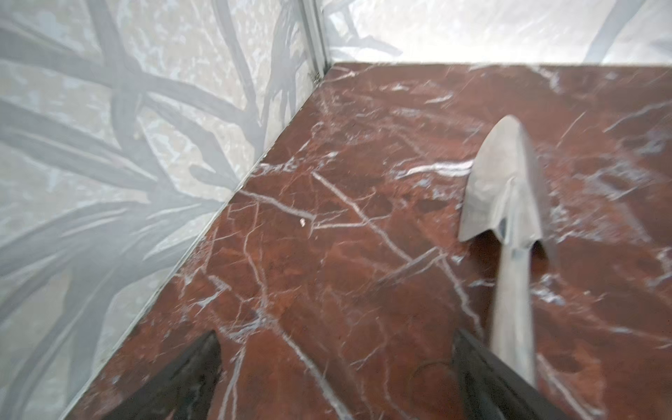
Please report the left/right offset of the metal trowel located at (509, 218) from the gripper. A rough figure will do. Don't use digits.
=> Right: one hundred twenty-six millimetres
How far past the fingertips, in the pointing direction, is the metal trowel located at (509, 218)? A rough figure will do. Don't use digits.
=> Eighty-four millimetres
